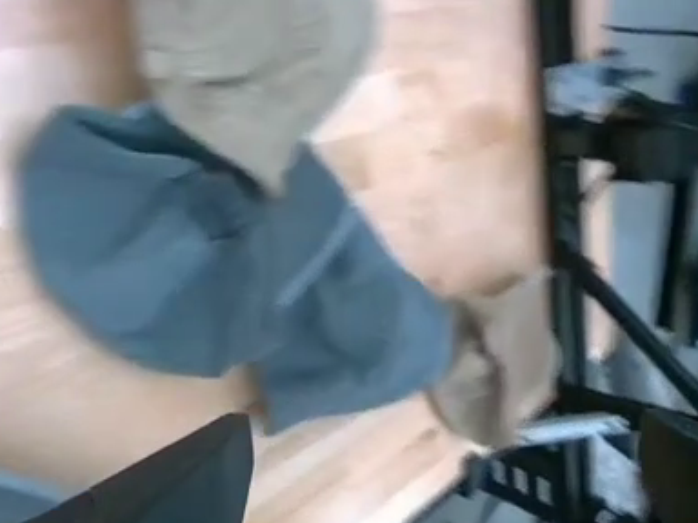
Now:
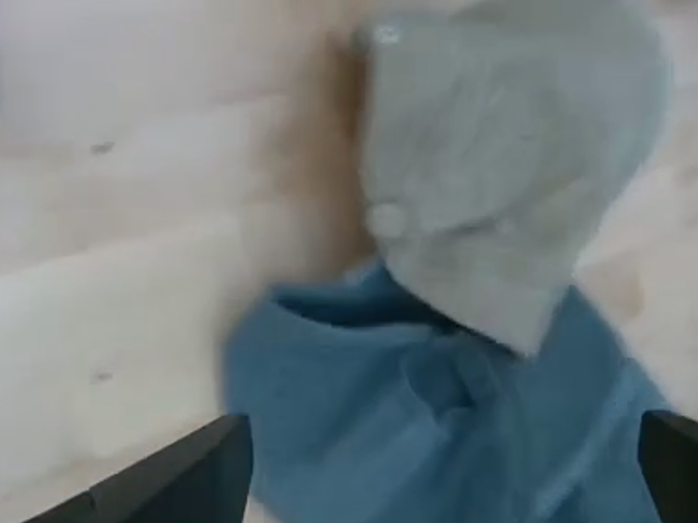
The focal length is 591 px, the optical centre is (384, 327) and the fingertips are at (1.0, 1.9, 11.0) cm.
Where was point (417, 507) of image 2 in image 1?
[190, 307]
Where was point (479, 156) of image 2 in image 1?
[230, 24]
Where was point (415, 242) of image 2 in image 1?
[181, 86]
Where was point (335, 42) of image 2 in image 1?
out of view
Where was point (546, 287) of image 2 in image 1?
[283, 133]
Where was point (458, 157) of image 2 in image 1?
[214, 19]
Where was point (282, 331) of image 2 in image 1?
[78, 148]
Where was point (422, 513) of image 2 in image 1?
[195, 313]
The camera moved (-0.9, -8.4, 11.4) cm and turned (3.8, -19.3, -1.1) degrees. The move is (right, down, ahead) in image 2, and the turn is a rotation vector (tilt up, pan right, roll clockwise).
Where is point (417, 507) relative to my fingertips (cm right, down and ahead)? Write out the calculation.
Match in image 1: (190, 307)
Lens distortion: small
Corrected for the turn = (190, 307) rotated by (-3.8, 19.3, 1.1) degrees = (396, 345)
Parallax in y = 345 − 507 = -162 px
Pixels from centre = 345 − 327 = 18 px
Depth = (focal length × move down − pixels from centre × move ahead) / parallax = (591 × (-8.4) − 18 × 11.4) / (-162) = (-4964.4 − 205.2) / (-162) = -5169.6 / (-162) = 31.9 cm
Right of the camera = (x − centre x) × depth / focal length = (417 − 384) × 31.9 / 591 = 1.8 cm
Down from the camera = (y − centre y) × depth / focal length = (507 − 327) × 31.9 / 591 = 9.7 cm
Offset = (right, down, depth) − fingertips = (1.8, 9.7, 31.9) − (1.0, 1.9, 11.0) = (0.8, 7.8, 20.9) cm
Between the fingers? no
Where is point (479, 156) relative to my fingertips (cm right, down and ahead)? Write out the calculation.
Match in image 1: (230, 24)
Lens distortion: small
Corrected for the turn = (230, 24) rotated by (-3.8, 19.3, 1.1) degrees = (439, 79)
Parallax in y = 79 − 156 = -77 px
Pixels from centre = 79 − 327 = -248 px
Depth = (focal length × move down − pixels from centre × move ahead) / parallax = (591 × (-8.4) − (-248) × 11.4) / (-77) = (-4964.4 − (-2827.2)) / (-77) = -2137.2 / (-77) = 27.8 cm
Right of the camera = (x − centre x) × depth / focal length = (479 − 384) × 27.8 / 591 = 4.5 cm
Down from the camera = (y − centre y) × depth / focal length = (156 − 327) × 27.8 / 591 = -8.0 cm
Offset = (right, down, depth) − fingertips = (4.5, -8.0, 27.8) − (1.0, 1.9, 11.0) = (3.5, -9.9, 16.8) cm
Between the fingers? no
